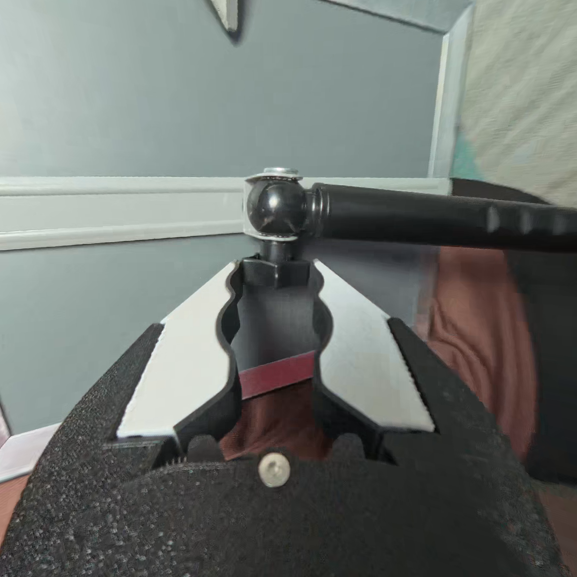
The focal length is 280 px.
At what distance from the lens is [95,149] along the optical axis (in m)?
0.116

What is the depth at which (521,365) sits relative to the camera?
23.7 cm

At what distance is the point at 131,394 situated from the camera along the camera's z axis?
6.7cm

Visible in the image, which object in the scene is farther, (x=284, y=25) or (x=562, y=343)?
(x=562, y=343)

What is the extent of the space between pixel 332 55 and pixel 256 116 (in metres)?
0.055

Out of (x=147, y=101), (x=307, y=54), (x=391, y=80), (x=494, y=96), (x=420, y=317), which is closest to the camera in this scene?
(x=147, y=101)

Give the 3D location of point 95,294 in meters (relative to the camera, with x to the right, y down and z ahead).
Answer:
(-0.091, 0.003, 0.127)

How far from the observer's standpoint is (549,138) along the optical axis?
93.3 centimetres

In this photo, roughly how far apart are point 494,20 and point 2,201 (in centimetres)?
170.9

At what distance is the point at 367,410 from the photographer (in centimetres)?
6.7

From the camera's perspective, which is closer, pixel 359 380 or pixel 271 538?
pixel 271 538

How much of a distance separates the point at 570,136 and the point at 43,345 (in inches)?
51.54

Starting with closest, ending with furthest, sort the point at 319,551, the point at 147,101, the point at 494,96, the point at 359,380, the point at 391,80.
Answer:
the point at 319,551
the point at 359,380
the point at 147,101
the point at 391,80
the point at 494,96

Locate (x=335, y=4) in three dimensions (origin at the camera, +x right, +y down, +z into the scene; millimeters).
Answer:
(24, -146, 146)

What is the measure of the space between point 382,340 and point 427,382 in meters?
0.017

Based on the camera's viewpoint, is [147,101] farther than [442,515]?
Yes

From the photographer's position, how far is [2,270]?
0.110 meters

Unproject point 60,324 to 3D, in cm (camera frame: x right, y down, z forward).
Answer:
(-10.5, 1.6, 12.3)

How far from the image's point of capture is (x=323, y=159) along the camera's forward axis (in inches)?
6.39

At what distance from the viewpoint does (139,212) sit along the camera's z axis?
4.99 inches

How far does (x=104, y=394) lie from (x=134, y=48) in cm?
13.6

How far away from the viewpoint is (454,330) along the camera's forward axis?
243 millimetres

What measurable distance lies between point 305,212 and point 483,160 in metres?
1.378
